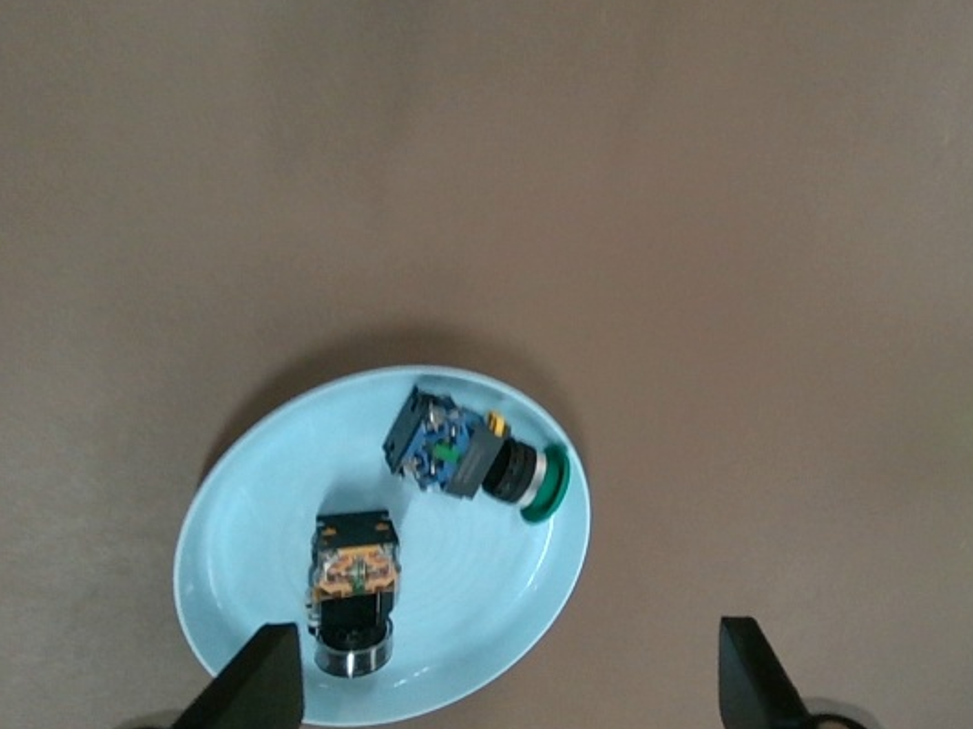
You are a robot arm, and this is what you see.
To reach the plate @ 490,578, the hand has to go left.
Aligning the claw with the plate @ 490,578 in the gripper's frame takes 0.03 m to the left and 0.06 m down.
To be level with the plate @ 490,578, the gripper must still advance 0.19 m.
